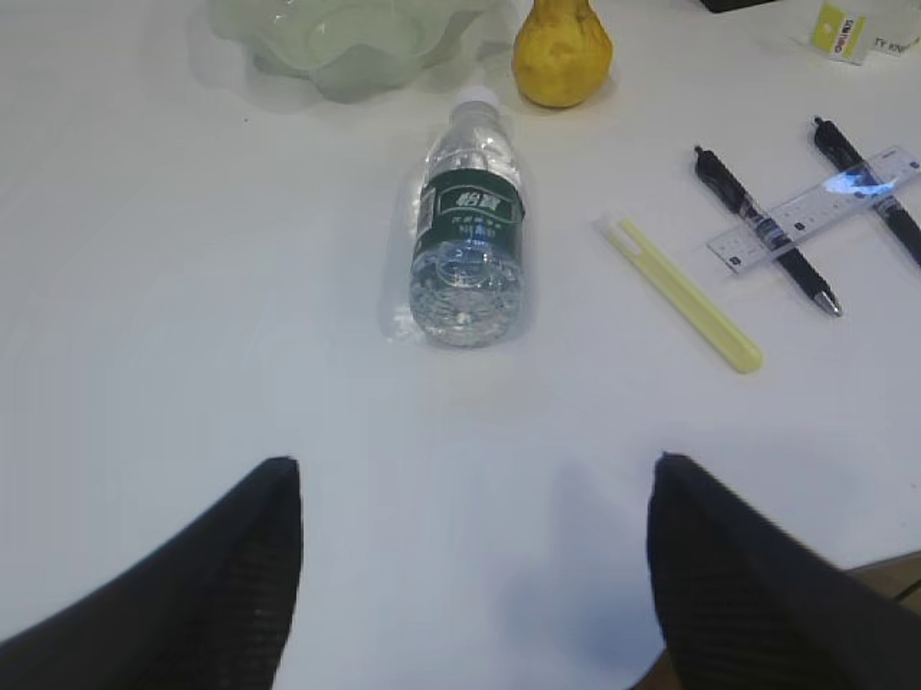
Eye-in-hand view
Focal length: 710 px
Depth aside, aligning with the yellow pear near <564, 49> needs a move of 6.3cm right and 7.2cm up.
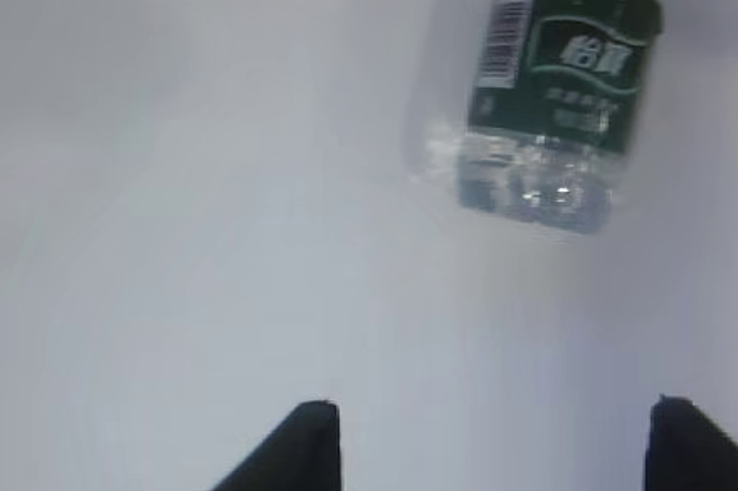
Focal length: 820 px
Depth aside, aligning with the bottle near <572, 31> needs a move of 2.8cm right and 4.0cm up.
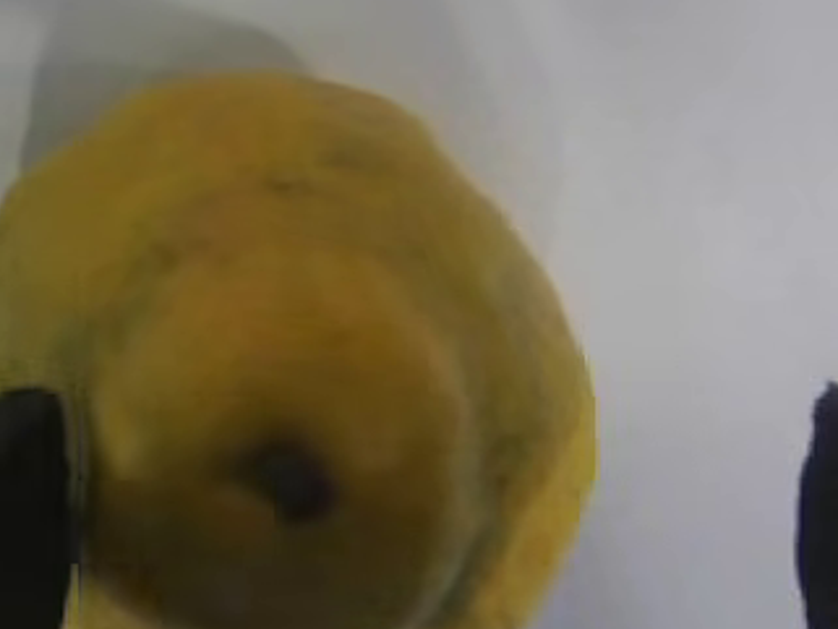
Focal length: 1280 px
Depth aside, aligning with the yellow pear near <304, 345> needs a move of 1.1cm left and 2.3cm up.
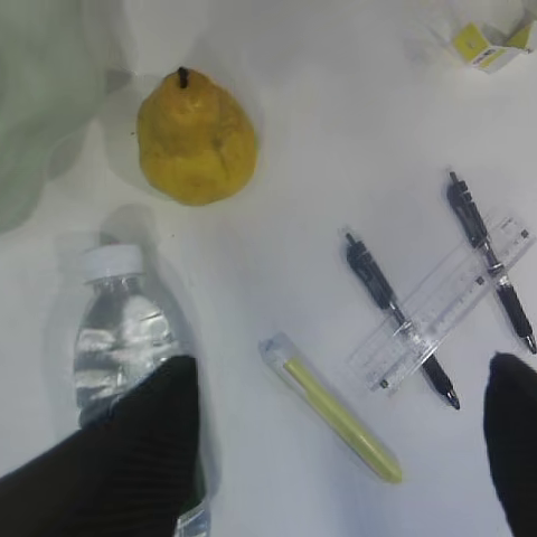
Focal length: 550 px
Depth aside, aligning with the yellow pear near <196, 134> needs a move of 7.4cm left and 2.6cm up.
